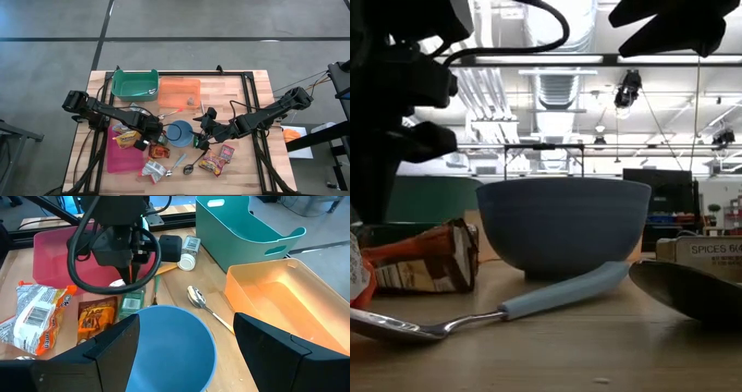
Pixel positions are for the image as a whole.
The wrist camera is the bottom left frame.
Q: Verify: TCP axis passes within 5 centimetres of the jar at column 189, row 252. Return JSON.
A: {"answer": true}
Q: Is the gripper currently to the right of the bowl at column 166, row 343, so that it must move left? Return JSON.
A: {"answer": true}
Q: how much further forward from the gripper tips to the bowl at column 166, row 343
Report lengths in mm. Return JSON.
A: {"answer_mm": 163}
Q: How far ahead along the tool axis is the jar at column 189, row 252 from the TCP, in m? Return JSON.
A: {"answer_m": 0.366}
